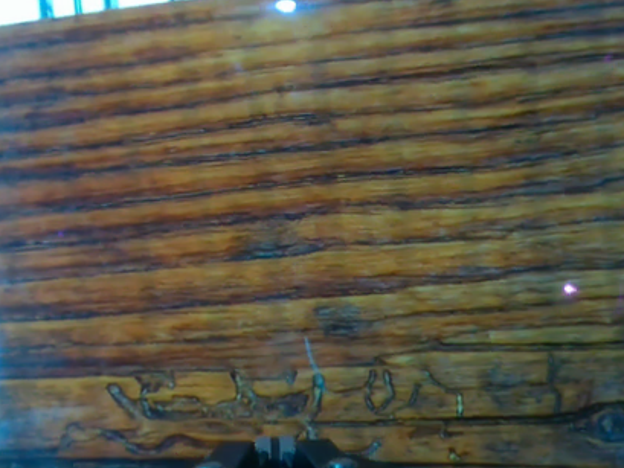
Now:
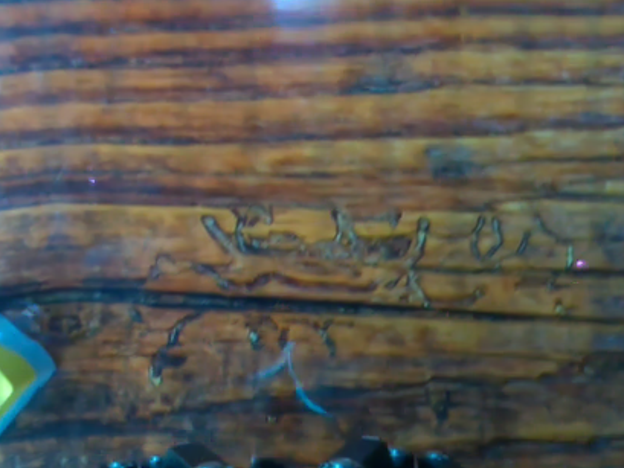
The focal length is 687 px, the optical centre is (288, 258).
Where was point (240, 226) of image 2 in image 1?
[144, 392]
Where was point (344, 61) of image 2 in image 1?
[231, 230]
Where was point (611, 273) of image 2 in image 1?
[500, 419]
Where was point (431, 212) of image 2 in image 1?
[324, 369]
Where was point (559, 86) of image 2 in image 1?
[437, 242]
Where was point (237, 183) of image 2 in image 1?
[138, 351]
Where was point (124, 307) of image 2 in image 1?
out of view
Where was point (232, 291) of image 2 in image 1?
[141, 455]
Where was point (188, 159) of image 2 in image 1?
[90, 331]
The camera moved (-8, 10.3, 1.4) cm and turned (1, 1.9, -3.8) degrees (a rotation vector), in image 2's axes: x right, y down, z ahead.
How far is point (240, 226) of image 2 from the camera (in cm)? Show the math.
Same point in image 1: (144, 392)
Lens distortion: small
Corrected for the turn = (144, 392) rotated by (-1, -1.9, 3.8) degrees = (110, 395)
Disparity in y = 395 − 226 = 169 px
Pixels from centre = 395 − 258 = 137 px
Depth = (focal length × move down − pixels from centre × move ahead) / disparity = (687 × 10.3 − 137 × 1.4) / 169 = (7076.1 − 191.8) / 169 = 6884.3 / 169 = 40.7 cm
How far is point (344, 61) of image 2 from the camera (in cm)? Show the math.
Same point in image 1: (231, 230)
Lens distortion: small
Corrected for the turn = (231, 230) rotated by (-1, -1.9, 3.8) degrees = (210, 237)
Disparity in y = 237 − 61 = 176 px
Pixels from centre = 237 − 258 = -21 px
Depth = (focal length × move down − pixels from centre × move ahead) / disparity = (687 × 10.3 − (-21) × 1.4) / 176 = (7076.1 − (-29.4)) / 176 = 7105.5 / 176 = 40.4 cm
